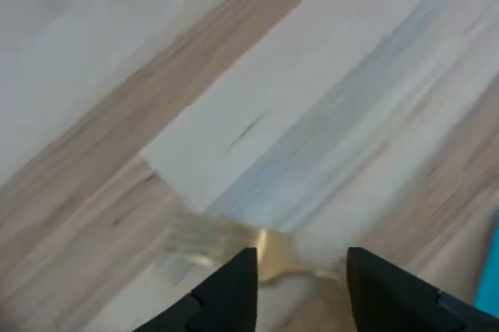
The gap between the jaw tips and the gold fork near (206, 238) is about 6.6 cm.
